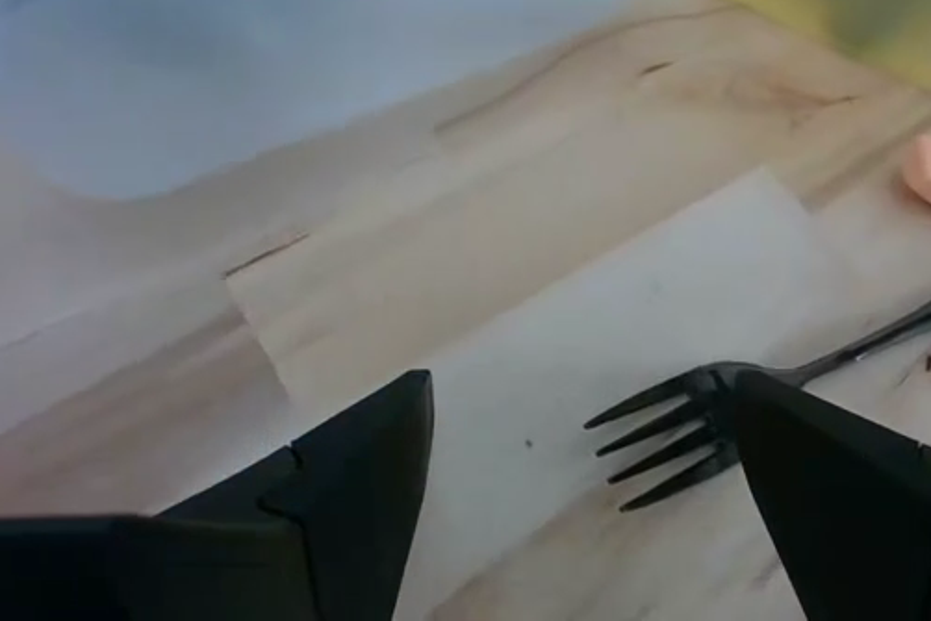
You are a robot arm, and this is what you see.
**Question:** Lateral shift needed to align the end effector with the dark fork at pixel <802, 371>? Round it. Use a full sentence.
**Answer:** For the fingers to line up with the dark fork at pixel <802, 371>, the hand should shift 6 cm right.

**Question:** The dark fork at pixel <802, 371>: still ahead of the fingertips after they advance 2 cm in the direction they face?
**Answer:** Yes.

